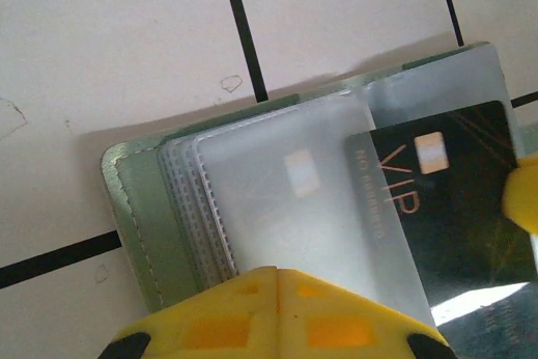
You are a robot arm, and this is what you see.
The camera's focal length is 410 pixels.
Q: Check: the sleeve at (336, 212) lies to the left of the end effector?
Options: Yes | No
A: No
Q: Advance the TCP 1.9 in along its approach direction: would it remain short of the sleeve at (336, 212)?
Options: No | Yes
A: No
